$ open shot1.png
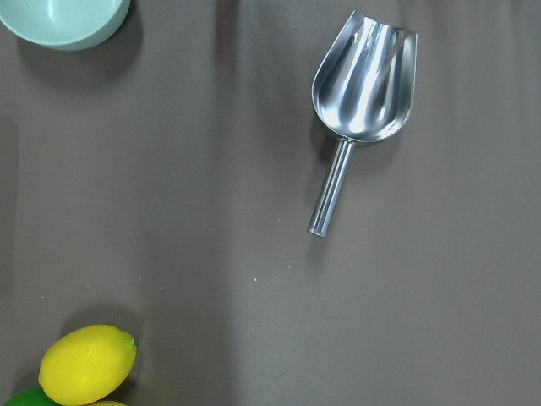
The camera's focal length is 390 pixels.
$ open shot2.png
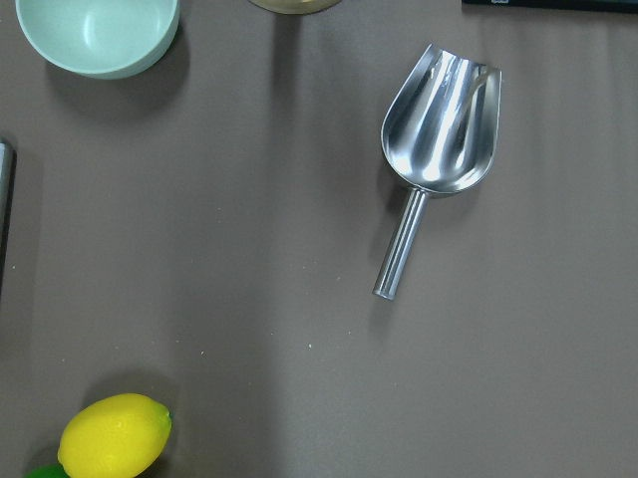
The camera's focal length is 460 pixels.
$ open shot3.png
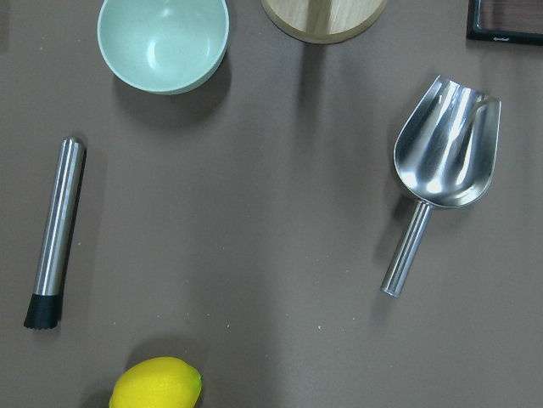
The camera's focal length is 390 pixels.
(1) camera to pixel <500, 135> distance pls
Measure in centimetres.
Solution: 42.2 cm
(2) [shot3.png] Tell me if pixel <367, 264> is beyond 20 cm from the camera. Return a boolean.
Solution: true
